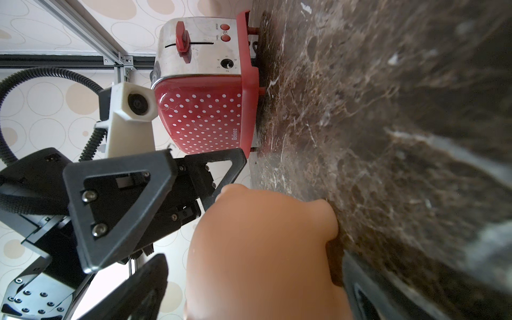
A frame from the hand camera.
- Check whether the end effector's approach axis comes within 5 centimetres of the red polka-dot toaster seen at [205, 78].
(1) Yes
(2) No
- 2
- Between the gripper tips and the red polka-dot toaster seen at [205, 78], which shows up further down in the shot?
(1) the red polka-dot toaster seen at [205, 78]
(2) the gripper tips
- 2
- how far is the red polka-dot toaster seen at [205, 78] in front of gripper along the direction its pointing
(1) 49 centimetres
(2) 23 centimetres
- 2
